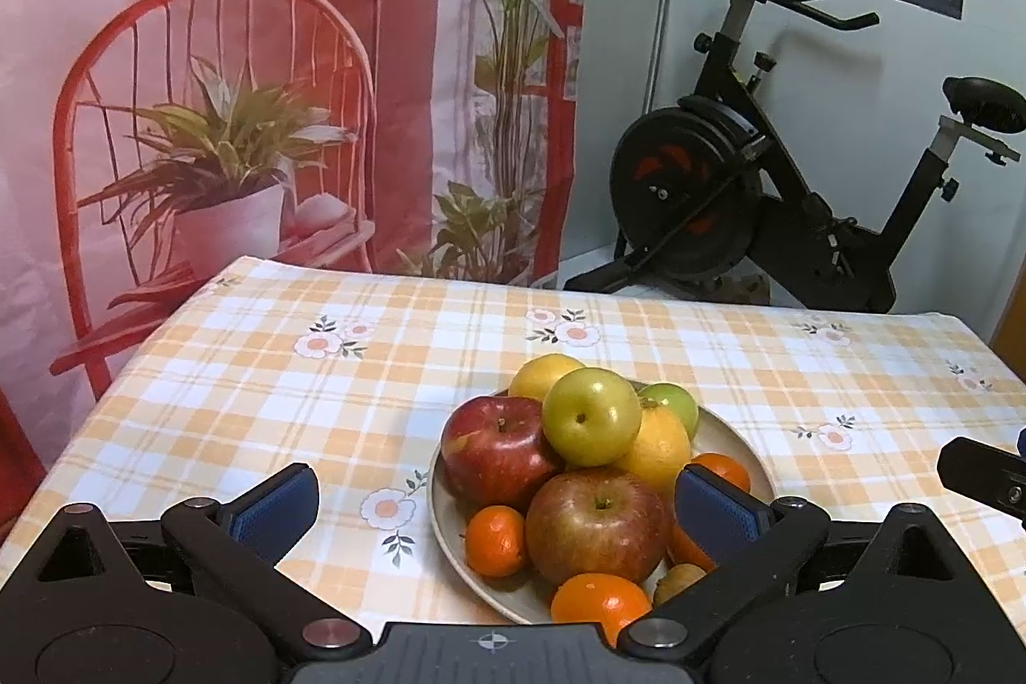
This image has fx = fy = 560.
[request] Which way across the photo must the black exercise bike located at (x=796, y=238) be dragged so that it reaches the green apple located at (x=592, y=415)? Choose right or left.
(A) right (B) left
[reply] B
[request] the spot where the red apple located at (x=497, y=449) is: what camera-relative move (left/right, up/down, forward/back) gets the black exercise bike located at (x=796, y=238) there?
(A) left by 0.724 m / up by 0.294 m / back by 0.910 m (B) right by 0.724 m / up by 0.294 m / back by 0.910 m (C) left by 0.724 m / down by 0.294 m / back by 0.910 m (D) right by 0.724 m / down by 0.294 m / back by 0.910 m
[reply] C
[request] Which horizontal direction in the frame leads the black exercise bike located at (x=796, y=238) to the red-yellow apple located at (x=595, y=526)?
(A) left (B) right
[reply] A
